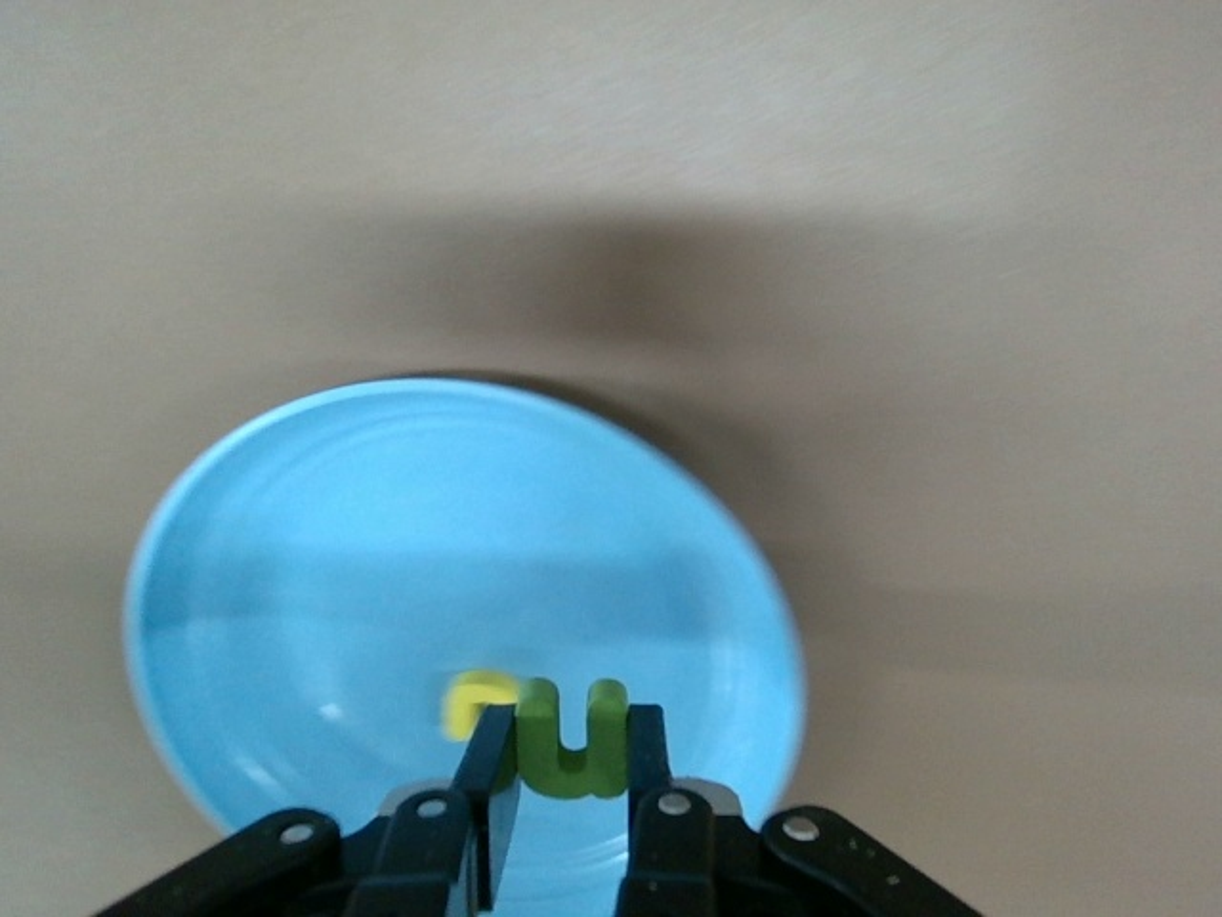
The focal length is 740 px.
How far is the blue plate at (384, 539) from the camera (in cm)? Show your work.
True size ≈ 18.5 cm
Opposite edges: (127, 610), (780, 595)
Apparent size = sqrt((780 - 127)^2 + (610 - 595)^2) = 653 px
Distance from the camera = focal length * true size / apparent size = 740 * 18.5 / 653 = 21.0 cm
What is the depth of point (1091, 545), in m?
0.211
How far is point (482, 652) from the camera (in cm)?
23.1
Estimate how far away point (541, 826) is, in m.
0.252
